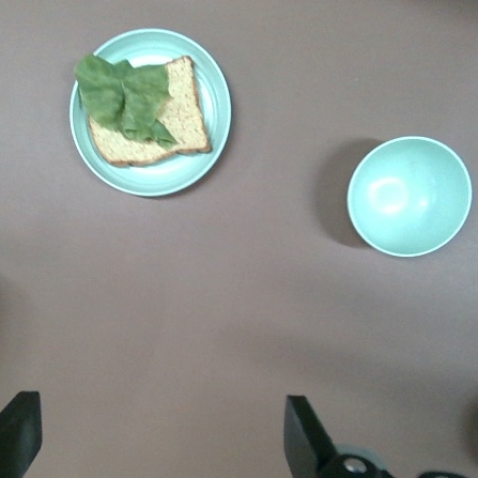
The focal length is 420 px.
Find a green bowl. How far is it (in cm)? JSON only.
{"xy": [411, 187], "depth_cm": 50.4}
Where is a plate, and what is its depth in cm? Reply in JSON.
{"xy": [141, 47], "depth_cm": 51.2}
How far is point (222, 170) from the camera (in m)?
0.53
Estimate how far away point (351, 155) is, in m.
0.52
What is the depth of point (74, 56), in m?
0.53
